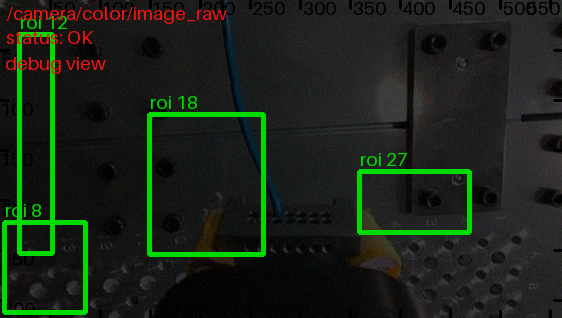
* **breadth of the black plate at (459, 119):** 2 inches
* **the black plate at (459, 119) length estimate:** 4 inches
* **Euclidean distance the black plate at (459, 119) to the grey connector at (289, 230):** 6 inches
